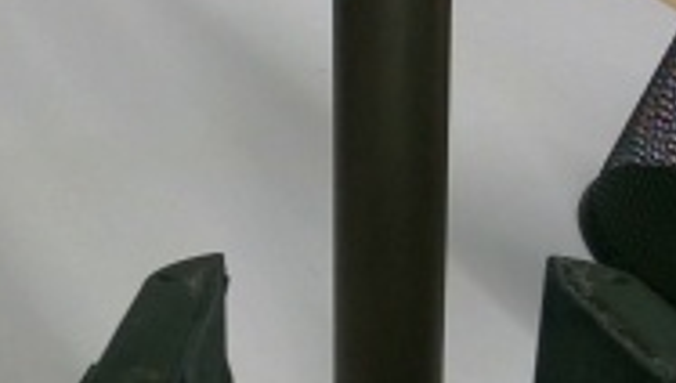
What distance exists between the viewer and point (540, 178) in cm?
29.4

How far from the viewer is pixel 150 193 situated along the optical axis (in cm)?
24.5

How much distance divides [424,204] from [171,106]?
198mm

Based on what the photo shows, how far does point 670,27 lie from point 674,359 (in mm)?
386

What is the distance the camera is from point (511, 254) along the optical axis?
258 mm

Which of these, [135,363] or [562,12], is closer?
[135,363]

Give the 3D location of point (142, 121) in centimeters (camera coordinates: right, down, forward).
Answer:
(-6.7, -2.4, 27.2)

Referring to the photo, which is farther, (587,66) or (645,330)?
(587,66)

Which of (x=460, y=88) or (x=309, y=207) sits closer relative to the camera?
(x=309, y=207)

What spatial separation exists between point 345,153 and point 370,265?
27 mm

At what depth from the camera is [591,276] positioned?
0.096 meters

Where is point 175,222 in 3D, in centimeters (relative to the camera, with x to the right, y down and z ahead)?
(-4.9, 1.0, 23.7)

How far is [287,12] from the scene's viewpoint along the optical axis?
1.146 feet

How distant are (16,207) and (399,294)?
0.490ft

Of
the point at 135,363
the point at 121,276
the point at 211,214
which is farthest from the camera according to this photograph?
the point at 211,214

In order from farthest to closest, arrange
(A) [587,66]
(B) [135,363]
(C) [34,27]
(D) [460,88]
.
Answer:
(A) [587,66], (D) [460,88], (C) [34,27], (B) [135,363]

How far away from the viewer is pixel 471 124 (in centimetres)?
31.2

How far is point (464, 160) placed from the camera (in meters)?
0.292

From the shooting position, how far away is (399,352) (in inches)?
4.82

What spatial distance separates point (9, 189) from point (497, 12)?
0.250m

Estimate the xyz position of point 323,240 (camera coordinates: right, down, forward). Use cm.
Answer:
(-0.5, 1.6, 24.5)

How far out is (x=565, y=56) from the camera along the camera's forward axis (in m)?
0.372

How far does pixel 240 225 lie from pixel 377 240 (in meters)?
0.138
